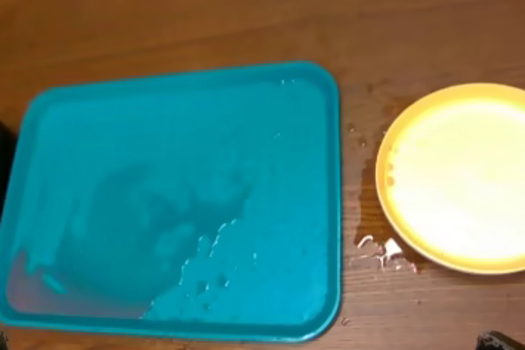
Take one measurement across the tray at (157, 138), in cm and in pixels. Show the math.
Physical size ~ 30.7 cm
Opposite edges: (164, 76), (164, 335)
Apparent size = 335 - 76 = 259 px
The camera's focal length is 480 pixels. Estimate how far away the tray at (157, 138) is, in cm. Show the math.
Distance = focal length * physical size / apparent size = 480 * 30.7 / 259 = 56.9 cm
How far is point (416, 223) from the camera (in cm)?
46.1
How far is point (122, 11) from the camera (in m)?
0.670
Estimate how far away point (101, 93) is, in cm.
62.1
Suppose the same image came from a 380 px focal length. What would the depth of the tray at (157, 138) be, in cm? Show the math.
Distance = focal length * physical size / apparent size = 380 * 30.7 / 259 = 45.0 cm
